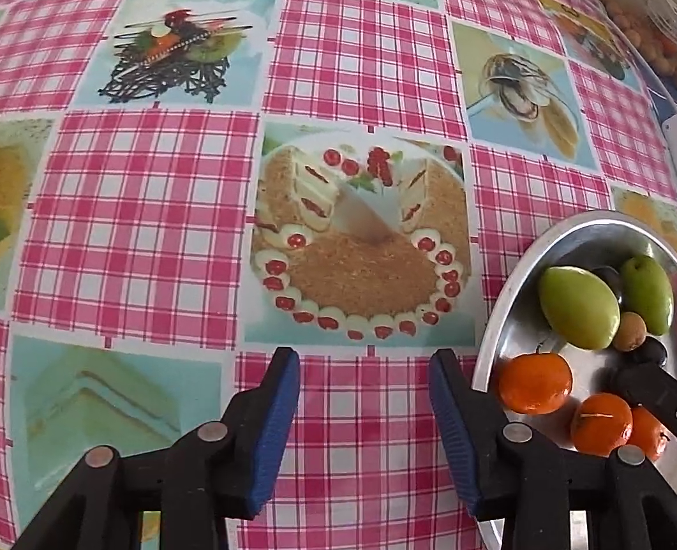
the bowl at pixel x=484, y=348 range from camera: 0.152 m
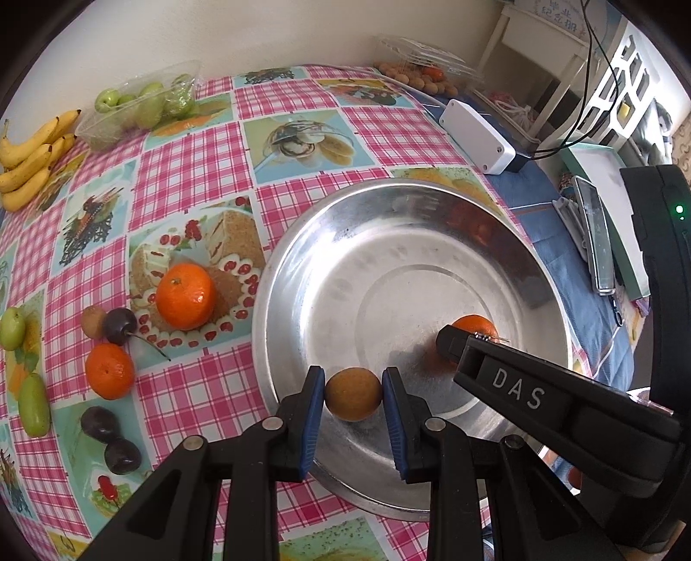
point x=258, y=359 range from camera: 0.121 m
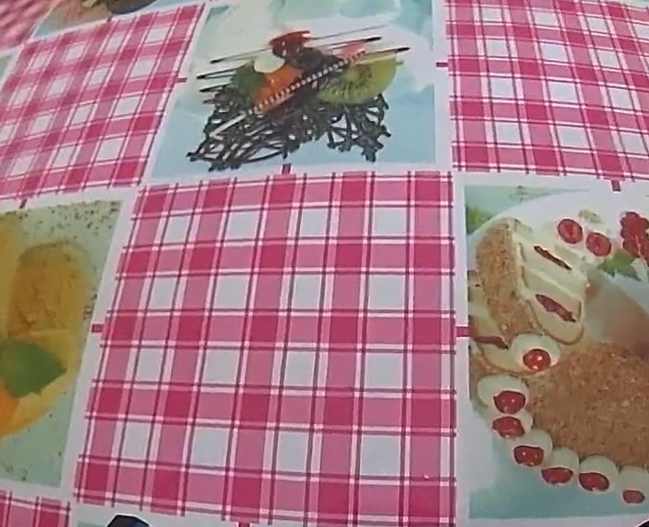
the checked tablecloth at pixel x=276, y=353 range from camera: 0.174 m
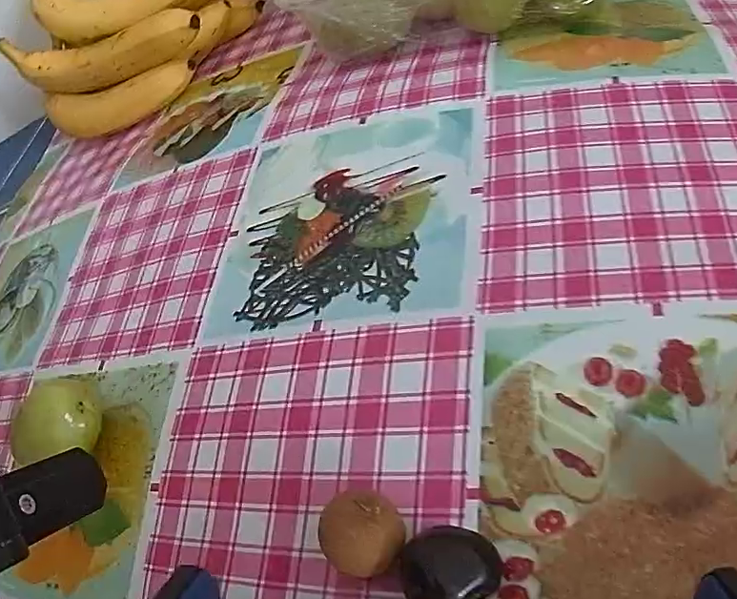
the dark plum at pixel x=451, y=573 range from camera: 0.133 m
